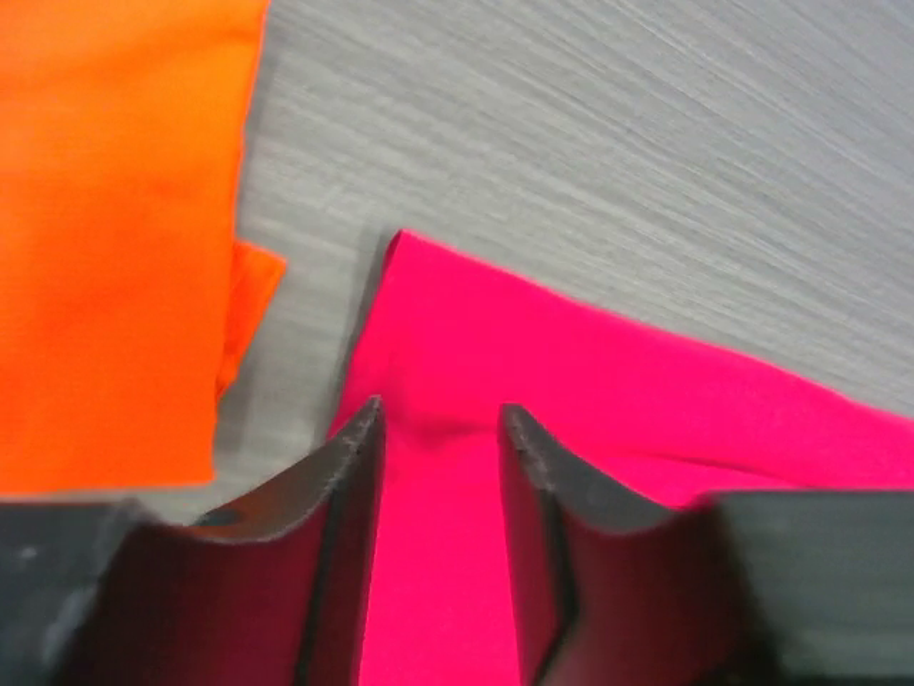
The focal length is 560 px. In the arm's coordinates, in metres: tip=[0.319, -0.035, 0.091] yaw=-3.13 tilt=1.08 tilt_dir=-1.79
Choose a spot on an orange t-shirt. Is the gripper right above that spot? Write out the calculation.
Orange t-shirt: pixel (134, 299)
Spot straight below the gripper: (369, 421)
Gap right in the picture ≈ -0.081 m
Gap up in the picture ≈ 0.034 m
Picture right, in the arm's axes = (cos(yaw), sin(yaw)) = (cos(-3.13), sin(-3.13)) = (-1.000, -0.012)
Picture up, in the arm's axes = (-sin(yaw), cos(yaw)) = (0.012, -1.000)
Move = gap right × picture right + gap up × picture up = -0.081 × (-1.000, -0.012) + 0.034 × (0.012, -1.000) = (0.081, -0.033) m
Target = tip + move = (0.319, -0.035) + (0.081, -0.033) = (0.400, -0.068) m
Distance to move = √(0.081² + (-0.033)²) = 0.087 m
Lined up (within 0.02 m)? 0.087 ≥ 0.02, so no
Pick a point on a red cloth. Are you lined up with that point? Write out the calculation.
Red cloth: pixel (683, 418)
Spot straight below the gripper: (369, 421)
Gap right in the picture ≈ 0.162 m
Gap up in the picture ≈ 0.003 m
Picture right, in the arm's axes = (cos(yaw), sin(yaw)) = (cos(-3.13), sin(-3.13)) = (-1.000, -0.012)
Picture up, in the arm's axes = (-sin(yaw), cos(yaw)) = (0.012, -1.000)
Move = gap right × picture right + gap up × picture up = 0.162 × (-1.000, -0.012) + 0.003 × (0.012, -1.000) = (-0.162, -0.005) m
Target = tip + move = (0.319, -0.035) + (-0.162, -0.005) = (0.157, -0.040) m
Distance to move = √((-0.162)² + (-0.005)²) = 0.162 m
Lined up (within 0.02 m)? 0.162 ≥ 0.02, so no
